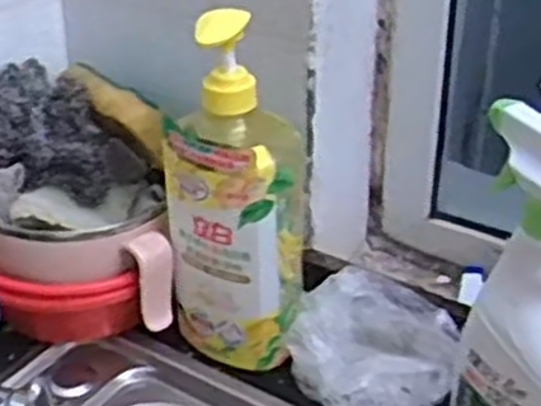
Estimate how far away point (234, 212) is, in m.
0.61
